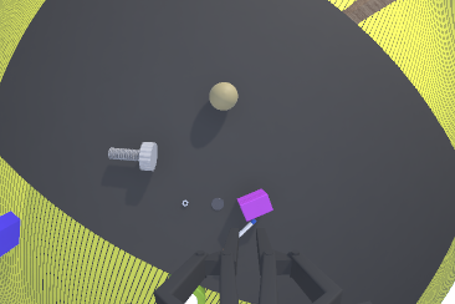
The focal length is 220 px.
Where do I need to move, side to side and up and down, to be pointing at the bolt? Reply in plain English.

Correction is 19.0 centimeters to the left and 5.6 centimeters up.

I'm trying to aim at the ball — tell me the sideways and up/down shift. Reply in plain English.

3.8 centimeters to the left and 14.5 centimeters up, roughly.

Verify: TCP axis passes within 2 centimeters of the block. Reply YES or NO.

NO

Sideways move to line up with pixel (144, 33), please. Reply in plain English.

Looks like 19.8 centimeters to the left.

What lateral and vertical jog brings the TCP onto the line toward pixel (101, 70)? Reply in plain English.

It needs 28.2 centimeters to the left and 22.4 centimeters up.

